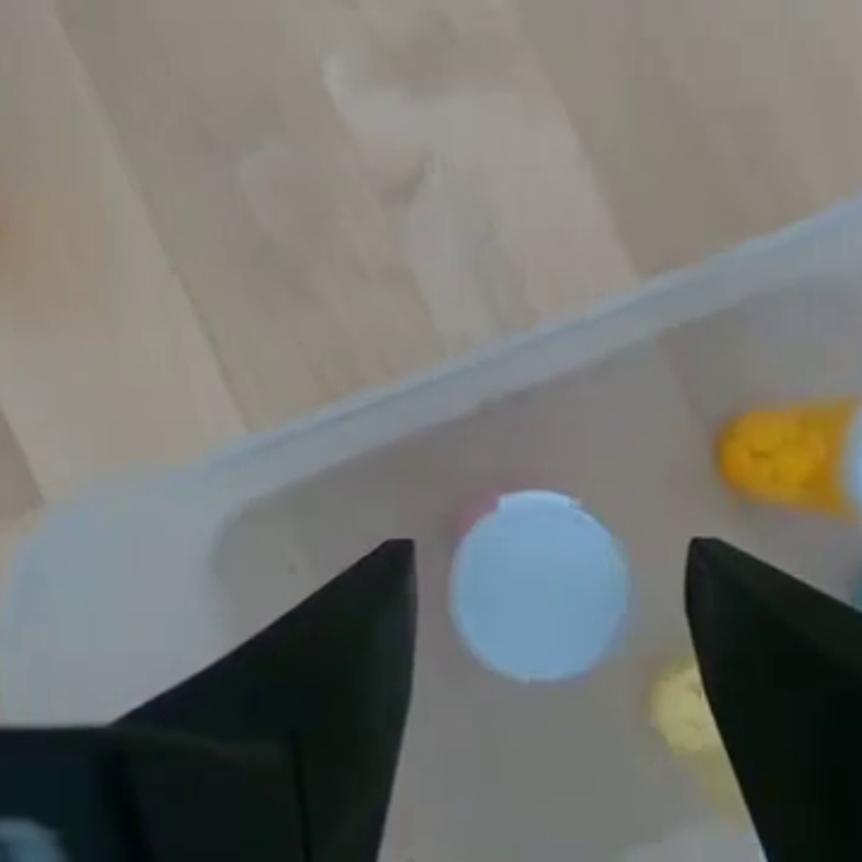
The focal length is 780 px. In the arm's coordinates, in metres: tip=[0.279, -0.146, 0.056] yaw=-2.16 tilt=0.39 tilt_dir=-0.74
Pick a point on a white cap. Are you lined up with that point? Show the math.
White cap: at (537, 571)
Where the gripper would land: (548, 564)
Offset right in the picture ≈ -0.002 m
Offset up in the picture ≈ -0.001 m
Picture right, in the arm's axes = (cos(yaw), sin(yaw)) = (cos(-2.16), sin(-2.16)) = (-0.556, -0.831)
Picture up, in the arm's axes = (-sin(yaw), cos(yaw)) = (0.831, -0.556)
Move = offset right × picture right + offset up × picture up = -0.002 × (-0.556, -0.831) + (-0.001) × (0.831, -0.556) = (0.000, 0.002) m
New position = tip + move = (0.279, -0.146) + (0.000, 0.002) = (0.279, -0.144) m
Length of the move = √(0.000² + 0.002²) = 0.002 m
Lined up (within 0.02 m)? 0.002 < 0.02, so yes
